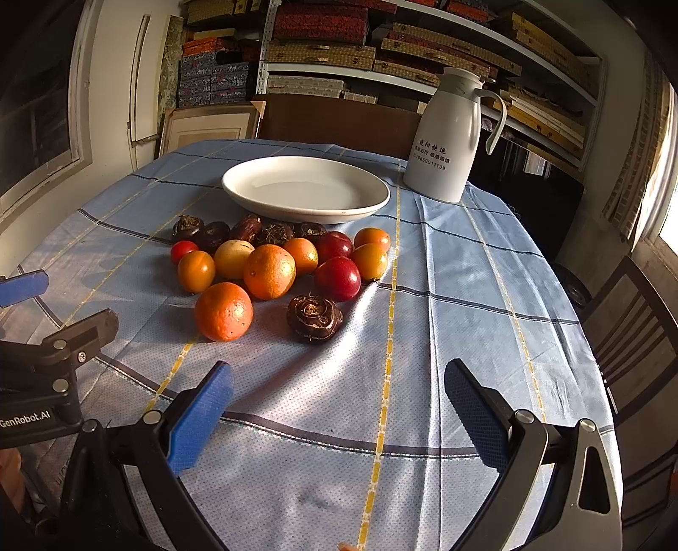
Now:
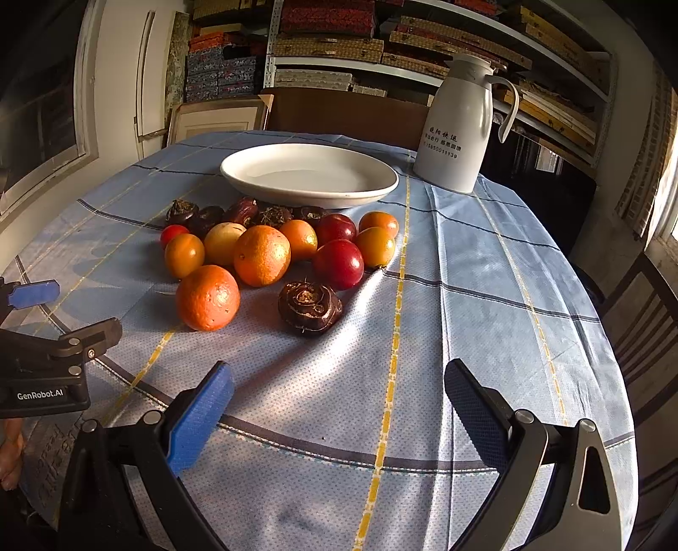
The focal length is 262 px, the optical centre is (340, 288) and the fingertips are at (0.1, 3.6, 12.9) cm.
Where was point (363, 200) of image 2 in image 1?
[358, 216]
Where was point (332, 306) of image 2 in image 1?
[335, 317]
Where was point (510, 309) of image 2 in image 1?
[492, 315]
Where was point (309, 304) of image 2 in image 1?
[315, 316]
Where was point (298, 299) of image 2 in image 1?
[305, 312]
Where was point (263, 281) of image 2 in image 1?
[272, 295]
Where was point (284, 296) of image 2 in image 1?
[292, 309]
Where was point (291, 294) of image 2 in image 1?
[299, 308]
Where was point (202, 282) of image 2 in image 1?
[221, 298]
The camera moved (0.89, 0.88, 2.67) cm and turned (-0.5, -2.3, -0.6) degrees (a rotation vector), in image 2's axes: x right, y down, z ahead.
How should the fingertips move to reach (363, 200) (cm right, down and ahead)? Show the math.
In image 1: (358, 216)
Lens distortion: too large to triangulate
Depth by eye ≈ 28.1 cm
Right of the camera ≈ 2.5 cm
Down from the camera ≈ -10.0 cm
Offset = (right, down, depth) − fingertips = (2.5, -10.0, 28.1) − (0.1, 3.6, 12.9) = (2.4, -13.6, 15.2) cm
Is that point where the fingertips would close? no
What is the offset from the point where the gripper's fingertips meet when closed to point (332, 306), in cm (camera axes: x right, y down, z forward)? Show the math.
In image 1: (335, 317)
Lens distortion: small
Without the rotation = (335, 317) rotated by (0.5, 2.3, 0.6) degrees = (345, 315)
Disparity in x = 345 − 332 = 13 px
Pixels from centre = 345 − 340 = 5 px
Depth = (focal length × move right − pixels from centre × move ahead) ÷ disparity = (262 × 0.89 − 5 × 2.67) ÷ 13 = (233.18 − 13.35) ÷ 13 = 219.83 ÷ 13 = 16.9 cm
Right of the camera = (x − centre x) × depth ÷ focal length = (332 − 340) × 16.9 ÷ 262 = -0.5 cm
Down from the camera = (y − centre y) × depth ÷ focal length = (306 − 288) × 16.9 ÷ 262 = 1.2 cm
Offset = (right, down, depth) − fingertips = (-0.5, 1.2, 16.9) − (0.1, 3.6, 12.9) = (-0.6, -2.4, 4.0) cm
Is that point where the fingertips would close? no
